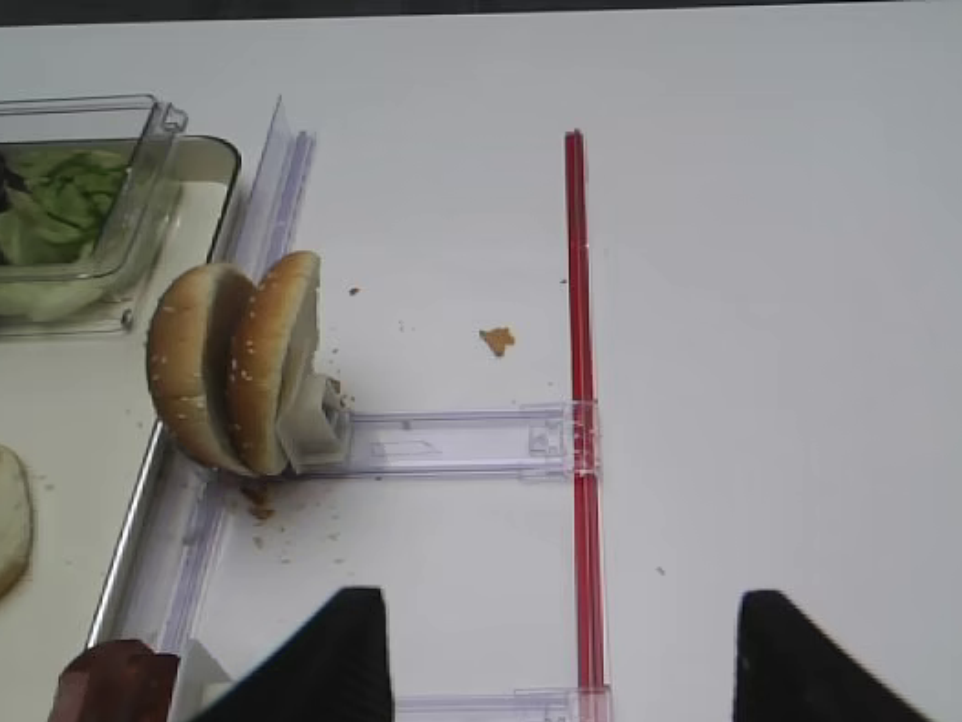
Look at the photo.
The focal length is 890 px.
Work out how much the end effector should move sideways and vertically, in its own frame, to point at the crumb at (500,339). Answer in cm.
3.0 cm left / 5.7 cm down
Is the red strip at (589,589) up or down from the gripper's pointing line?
down
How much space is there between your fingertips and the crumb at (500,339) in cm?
33.7 cm
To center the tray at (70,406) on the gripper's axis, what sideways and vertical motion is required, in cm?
23.1 cm left / 8.0 cm down
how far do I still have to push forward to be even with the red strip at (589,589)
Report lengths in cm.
21.4 cm
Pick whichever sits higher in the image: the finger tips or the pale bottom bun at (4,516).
the pale bottom bun at (4,516)
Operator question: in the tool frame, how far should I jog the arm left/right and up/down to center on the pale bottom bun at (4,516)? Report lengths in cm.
23.2 cm left / 10.5 cm down
